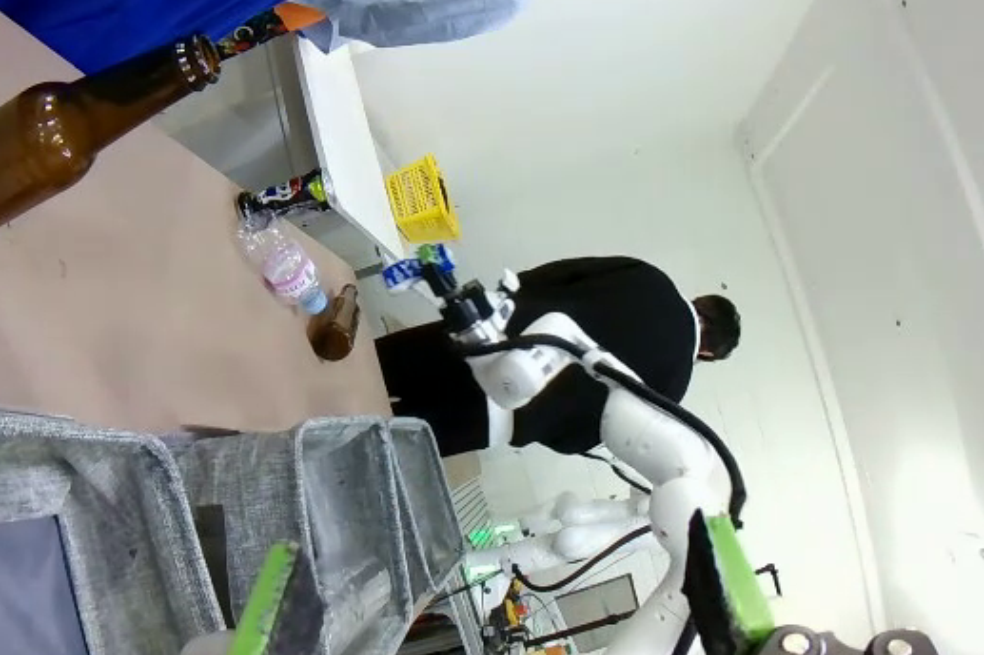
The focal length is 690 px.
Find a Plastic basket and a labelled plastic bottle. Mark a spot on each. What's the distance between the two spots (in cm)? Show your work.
Plastic basket: at (425, 218), depth: about 226.4 cm
Labelled plastic bottle: at (276, 256), depth: about 76.6 cm
Gap in the image plane: about 36.2 cm
Depth gap = 226.4 - 76.6 = 149.8 cm
Distance = sqrt(gap in the image plane^2 + depth gap^2) = sqrt(36.2^2 + 149.8^2) = 154.1 cm
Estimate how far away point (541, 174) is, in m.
3.618
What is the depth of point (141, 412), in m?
0.469
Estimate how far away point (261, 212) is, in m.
0.769
